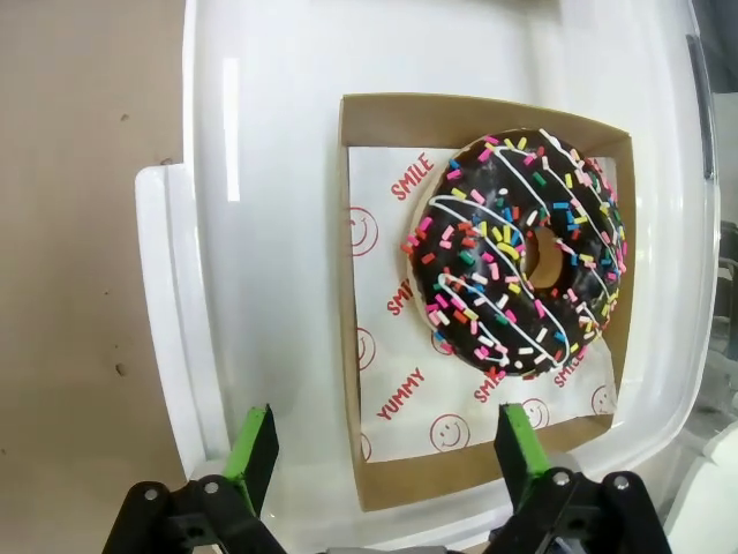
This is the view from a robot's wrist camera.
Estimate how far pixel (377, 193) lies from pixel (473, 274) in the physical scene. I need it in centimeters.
It comes to 4.6 cm.

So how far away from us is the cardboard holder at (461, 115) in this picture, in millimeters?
Approximately 137 mm.

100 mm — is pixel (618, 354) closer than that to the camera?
nope

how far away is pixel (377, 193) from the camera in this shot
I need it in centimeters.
Approximately 15.3 cm.

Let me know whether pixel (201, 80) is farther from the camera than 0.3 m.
nope

